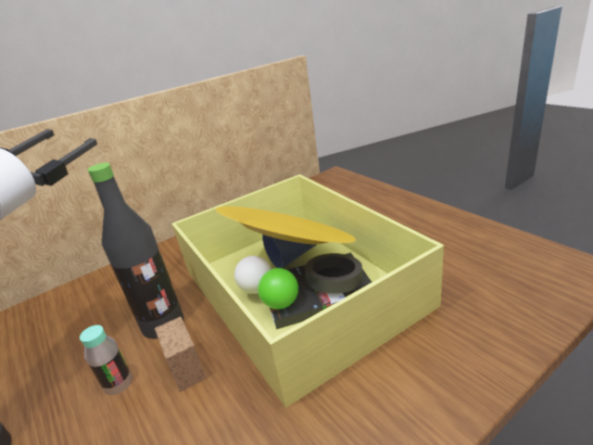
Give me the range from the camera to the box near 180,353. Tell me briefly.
Looks like 555 millimetres.
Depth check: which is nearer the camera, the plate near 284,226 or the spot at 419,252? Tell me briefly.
Should be the spot at 419,252.
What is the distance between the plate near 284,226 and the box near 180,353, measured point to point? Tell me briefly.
Best guess: 295 millimetres.
